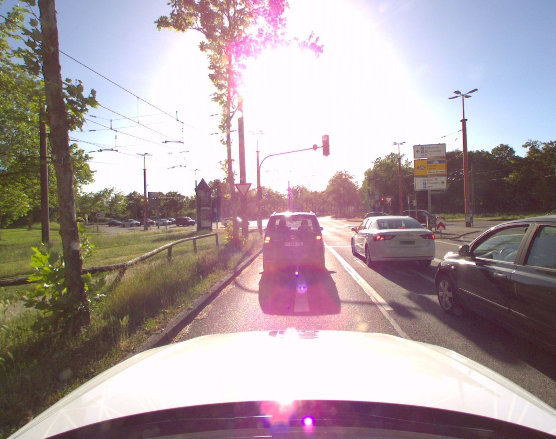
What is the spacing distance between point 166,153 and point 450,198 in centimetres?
6016

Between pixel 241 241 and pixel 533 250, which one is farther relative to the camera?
pixel 241 241

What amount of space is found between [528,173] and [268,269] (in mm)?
72252

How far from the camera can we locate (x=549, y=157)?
5896 centimetres

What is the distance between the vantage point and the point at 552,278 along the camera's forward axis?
2.77 m

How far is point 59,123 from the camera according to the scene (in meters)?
3.70

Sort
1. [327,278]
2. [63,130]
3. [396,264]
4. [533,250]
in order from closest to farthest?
[533,250] → [63,130] → [327,278] → [396,264]

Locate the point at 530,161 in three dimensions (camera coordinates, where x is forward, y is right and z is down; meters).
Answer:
(59.75, 50.74, -11.49)

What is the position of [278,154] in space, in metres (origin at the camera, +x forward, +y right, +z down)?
(17.86, 0.06, -3.73)

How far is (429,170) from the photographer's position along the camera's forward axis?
21643 mm

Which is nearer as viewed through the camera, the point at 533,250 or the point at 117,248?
the point at 533,250

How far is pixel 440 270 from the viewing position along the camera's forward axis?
4.96 metres

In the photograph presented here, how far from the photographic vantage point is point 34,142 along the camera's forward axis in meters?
24.3

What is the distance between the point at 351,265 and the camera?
9.16 meters

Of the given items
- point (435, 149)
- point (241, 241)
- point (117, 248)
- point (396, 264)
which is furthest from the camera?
point (435, 149)

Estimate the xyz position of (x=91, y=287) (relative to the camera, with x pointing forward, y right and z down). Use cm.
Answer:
(401, -236, 84)

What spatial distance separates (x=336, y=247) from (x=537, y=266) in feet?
37.1

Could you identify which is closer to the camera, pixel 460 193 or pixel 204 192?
pixel 204 192

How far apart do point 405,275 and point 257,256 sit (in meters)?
5.53

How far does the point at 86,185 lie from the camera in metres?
30.2

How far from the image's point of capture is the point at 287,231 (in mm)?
9873

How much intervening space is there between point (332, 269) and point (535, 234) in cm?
566

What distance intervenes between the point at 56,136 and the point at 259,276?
5302mm
